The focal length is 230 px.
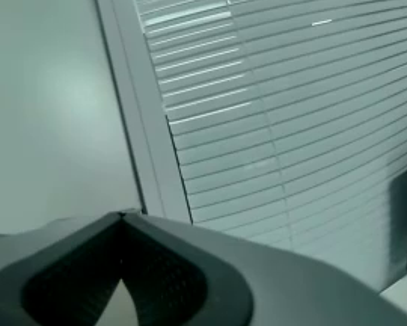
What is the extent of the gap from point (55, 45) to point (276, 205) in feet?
1.444

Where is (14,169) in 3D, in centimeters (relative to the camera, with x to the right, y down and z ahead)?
(-30.9, 2.9, 30.0)

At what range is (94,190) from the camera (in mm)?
330

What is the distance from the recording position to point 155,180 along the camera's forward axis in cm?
31.8

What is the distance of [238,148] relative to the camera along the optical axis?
350 mm

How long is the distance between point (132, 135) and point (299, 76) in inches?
10.79

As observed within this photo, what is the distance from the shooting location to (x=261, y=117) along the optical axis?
34.9cm

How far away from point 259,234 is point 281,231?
0.035 metres

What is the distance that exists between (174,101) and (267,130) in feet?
0.480

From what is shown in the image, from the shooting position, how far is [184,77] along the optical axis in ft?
1.049

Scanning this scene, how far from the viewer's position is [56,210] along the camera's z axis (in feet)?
1.061

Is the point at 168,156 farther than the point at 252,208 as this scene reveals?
No

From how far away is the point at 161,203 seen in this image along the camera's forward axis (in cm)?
32.4

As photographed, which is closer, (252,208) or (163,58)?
(163,58)

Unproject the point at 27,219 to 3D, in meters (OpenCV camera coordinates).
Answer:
(-0.284, 0.115, 0.317)

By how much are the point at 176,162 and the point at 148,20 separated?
0.719ft

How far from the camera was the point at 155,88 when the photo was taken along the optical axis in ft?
0.998

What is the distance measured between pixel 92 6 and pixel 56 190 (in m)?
0.319

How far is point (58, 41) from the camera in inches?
11.04

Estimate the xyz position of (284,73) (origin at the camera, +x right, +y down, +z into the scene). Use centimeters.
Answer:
(13.1, -13.1, 34.7)

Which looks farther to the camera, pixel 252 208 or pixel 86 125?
pixel 252 208
